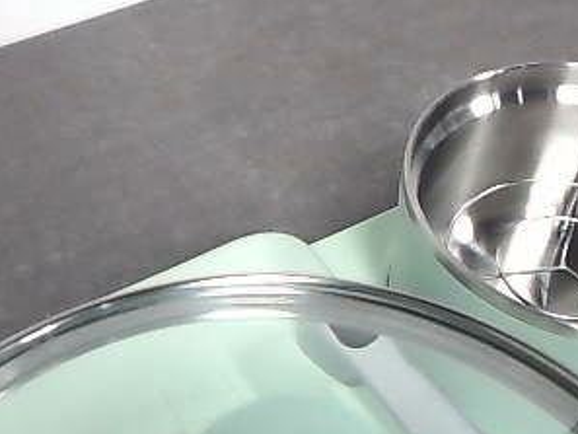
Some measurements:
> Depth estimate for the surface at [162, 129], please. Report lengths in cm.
59.2
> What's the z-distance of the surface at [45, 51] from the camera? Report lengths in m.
0.648
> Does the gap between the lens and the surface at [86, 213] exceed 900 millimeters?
no
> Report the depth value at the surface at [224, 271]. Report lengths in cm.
40.0
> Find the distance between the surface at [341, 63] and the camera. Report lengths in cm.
64.1
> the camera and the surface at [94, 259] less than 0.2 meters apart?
no
